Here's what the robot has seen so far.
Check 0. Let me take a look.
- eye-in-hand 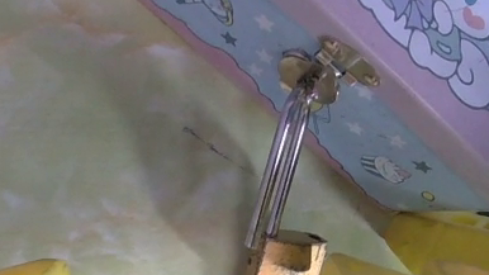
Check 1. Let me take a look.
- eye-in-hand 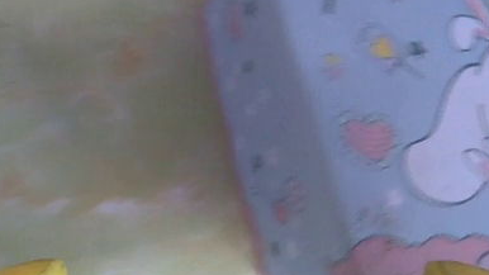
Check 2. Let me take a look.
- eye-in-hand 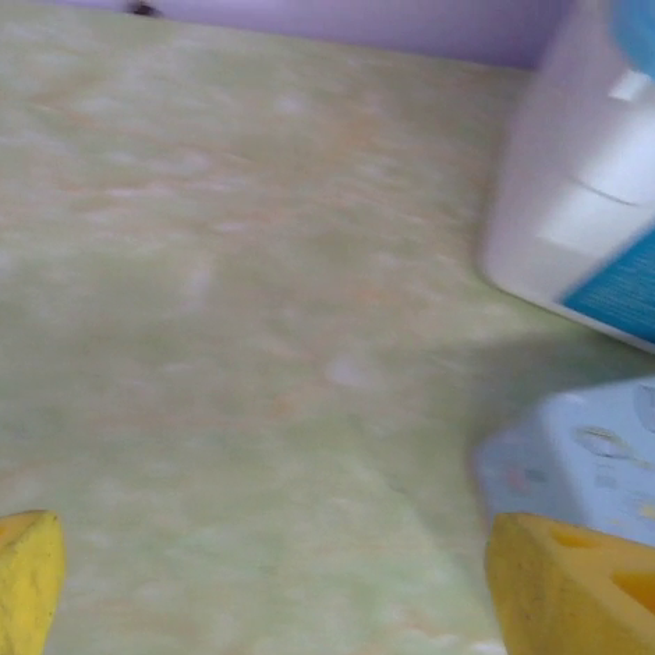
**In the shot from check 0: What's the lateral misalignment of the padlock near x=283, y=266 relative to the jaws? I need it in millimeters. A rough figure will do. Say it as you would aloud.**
Right thirteen millimetres.

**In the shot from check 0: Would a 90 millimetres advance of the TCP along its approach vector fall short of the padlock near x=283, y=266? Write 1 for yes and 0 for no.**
0

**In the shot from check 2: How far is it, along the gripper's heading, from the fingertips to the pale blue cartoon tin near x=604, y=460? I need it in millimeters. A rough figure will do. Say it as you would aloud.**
One hundred five millimetres.

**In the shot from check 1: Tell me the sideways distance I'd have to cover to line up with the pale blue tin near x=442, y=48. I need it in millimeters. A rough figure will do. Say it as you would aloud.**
Right sixty-one millimetres.

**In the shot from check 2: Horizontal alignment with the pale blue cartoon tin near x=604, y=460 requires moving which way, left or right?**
Right.

